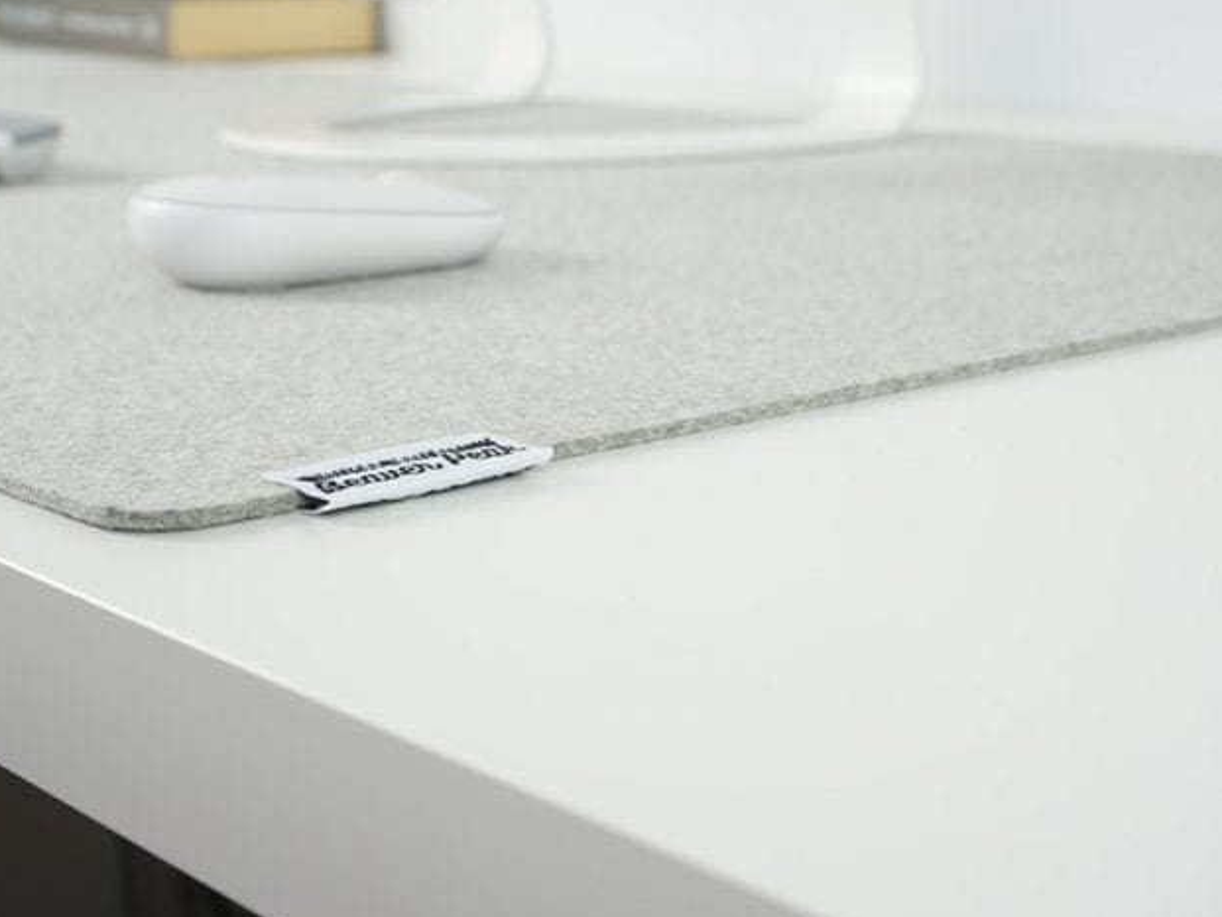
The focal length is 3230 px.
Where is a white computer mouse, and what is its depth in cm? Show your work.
Position in the image: (307, 227)
Edge pixels: (130, 231), (504, 227)
Size in the image = √((504 − 130)² + (231 − 227)²) = 374 px
Real size ≈ 9.6 cm
Depth = focal length × real size ÷ size in the image = 3230 × 9.6 ÷ 374 = 82.9 cm
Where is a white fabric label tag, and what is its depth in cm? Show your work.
Position in the image: (408, 471)
Edge pixels: (266, 479), (551, 449)
Size in the image = √((551 − 266)² + (479 − 449)²) = 287 px
Real size ≈ 5.7 cm
Depth = focal length × real size ÷ size in the image = 3230 × 5.7 ÷ 287 = 64.1 cm
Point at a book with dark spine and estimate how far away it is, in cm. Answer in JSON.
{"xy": [185, 20], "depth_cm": 171.3}
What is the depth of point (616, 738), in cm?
53.4
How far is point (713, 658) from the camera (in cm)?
56.0
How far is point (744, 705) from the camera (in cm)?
54.4
